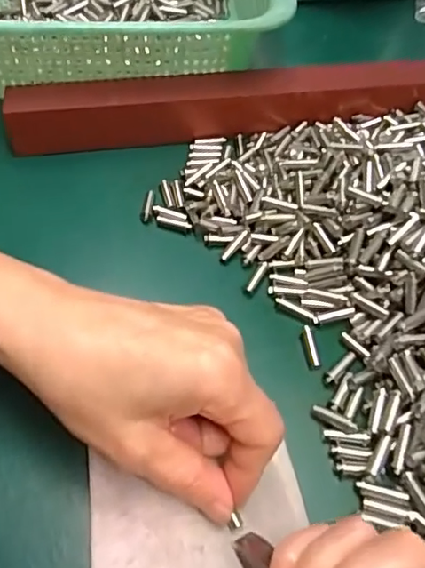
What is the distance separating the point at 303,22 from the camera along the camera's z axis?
18.58 inches

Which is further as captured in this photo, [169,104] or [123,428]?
[169,104]

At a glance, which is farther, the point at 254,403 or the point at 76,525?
the point at 76,525

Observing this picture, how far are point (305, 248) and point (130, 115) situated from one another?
136mm

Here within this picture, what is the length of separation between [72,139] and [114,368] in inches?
7.45

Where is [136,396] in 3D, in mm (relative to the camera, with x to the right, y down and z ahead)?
(-28, 39, 205)

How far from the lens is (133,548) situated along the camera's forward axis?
234 millimetres

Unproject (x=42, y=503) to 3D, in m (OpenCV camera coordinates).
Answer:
(-0.072, 0.089, 0.245)

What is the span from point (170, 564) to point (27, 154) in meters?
0.24

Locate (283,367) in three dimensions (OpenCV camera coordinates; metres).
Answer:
(0.035, 0.039, 0.286)

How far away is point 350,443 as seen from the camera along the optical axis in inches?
10.21

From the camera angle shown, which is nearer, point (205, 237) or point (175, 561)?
point (175, 561)

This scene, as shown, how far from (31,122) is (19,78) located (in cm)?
3.5

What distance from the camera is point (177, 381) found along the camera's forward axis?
204mm

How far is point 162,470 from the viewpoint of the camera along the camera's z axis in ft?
0.72

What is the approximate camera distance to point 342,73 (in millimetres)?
345

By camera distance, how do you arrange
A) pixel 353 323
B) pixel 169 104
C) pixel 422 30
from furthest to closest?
pixel 422 30
pixel 169 104
pixel 353 323

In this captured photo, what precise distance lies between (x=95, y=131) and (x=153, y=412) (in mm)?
199

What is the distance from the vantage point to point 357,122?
0.36 m

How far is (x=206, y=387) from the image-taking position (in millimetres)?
203

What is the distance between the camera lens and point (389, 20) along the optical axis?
0.47 m

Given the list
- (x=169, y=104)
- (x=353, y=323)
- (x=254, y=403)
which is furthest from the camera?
(x=169, y=104)

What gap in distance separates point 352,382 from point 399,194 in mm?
100
